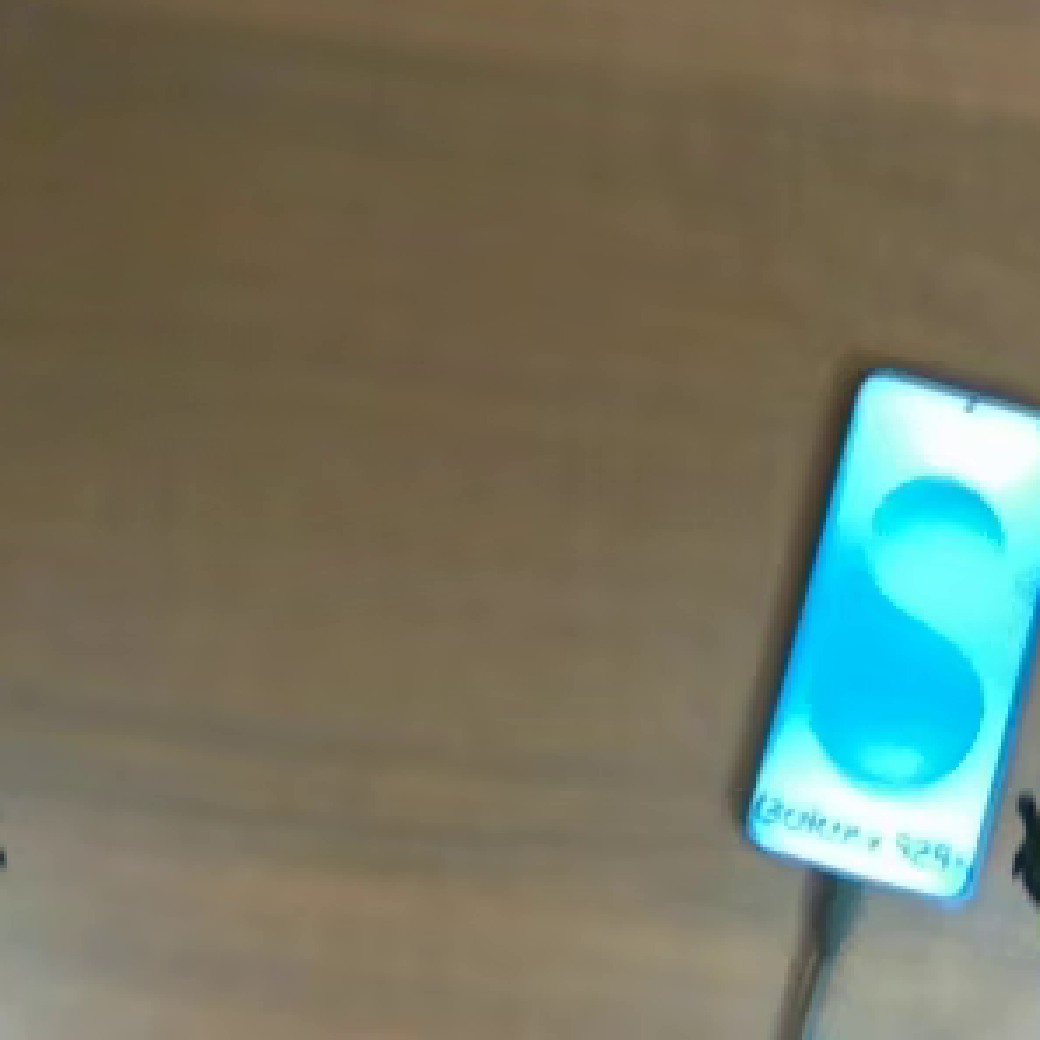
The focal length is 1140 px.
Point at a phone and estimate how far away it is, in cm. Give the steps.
Location: (957, 463)
Edge pixels: (852, 878), (980, 394)
Size in the image = sqrt((980 - 852)^2 + (878 - 394)^2) = 501 px
Real size: about 15.6 cm
Depth = focal length * real size / size in the image = 1140 * 15.6 / 501 = 35.5 cm
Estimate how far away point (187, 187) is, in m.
0.371
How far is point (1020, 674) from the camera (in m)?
0.354
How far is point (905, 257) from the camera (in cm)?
37.1
